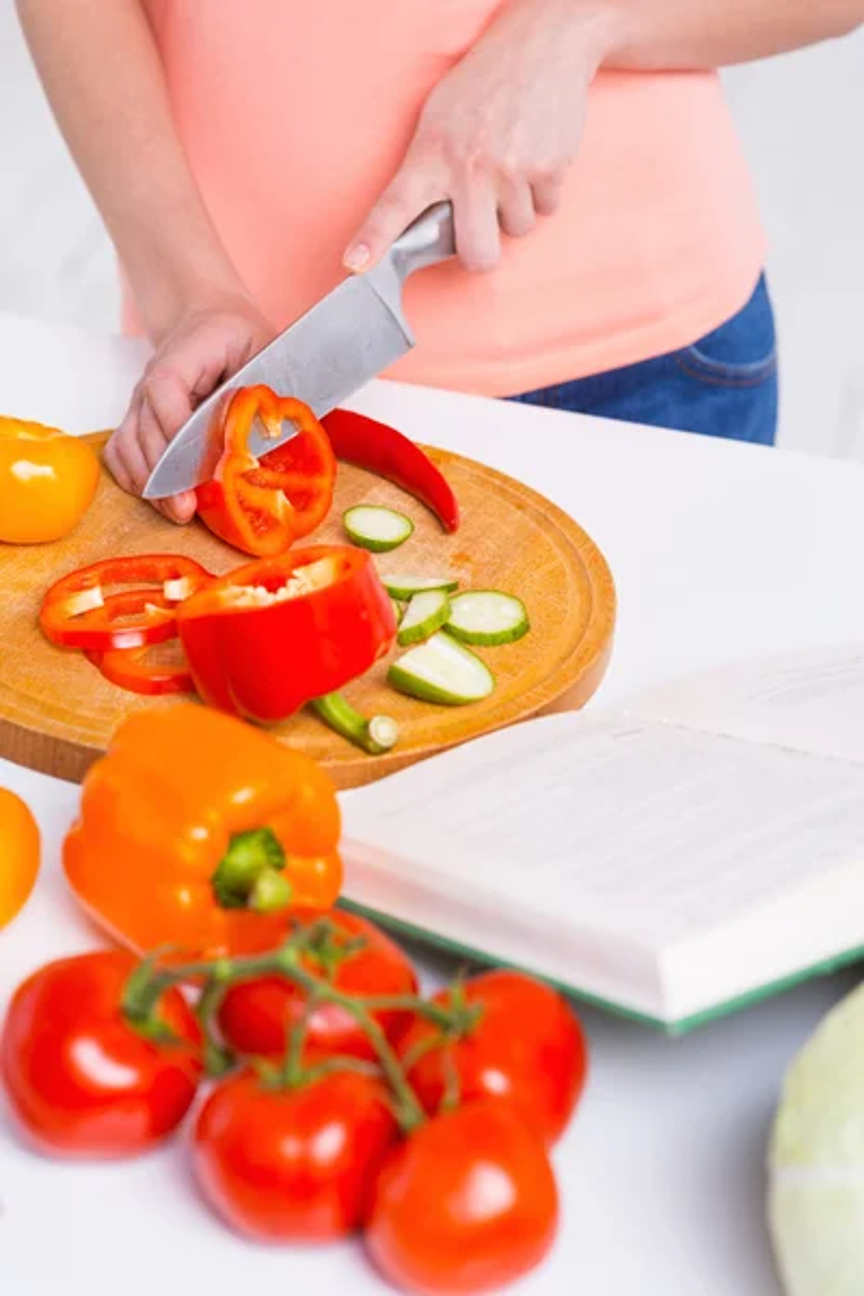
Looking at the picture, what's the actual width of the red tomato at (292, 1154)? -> approximately 6.3 centimeters
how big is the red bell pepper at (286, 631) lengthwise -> approximately 8.4 centimeters
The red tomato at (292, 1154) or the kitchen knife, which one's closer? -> the red tomato
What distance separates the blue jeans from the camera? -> approximately 146.8 centimeters
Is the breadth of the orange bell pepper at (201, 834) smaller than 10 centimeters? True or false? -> true
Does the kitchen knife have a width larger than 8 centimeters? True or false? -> false
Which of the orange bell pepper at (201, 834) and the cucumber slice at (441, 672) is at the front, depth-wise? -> the orange bell pepper
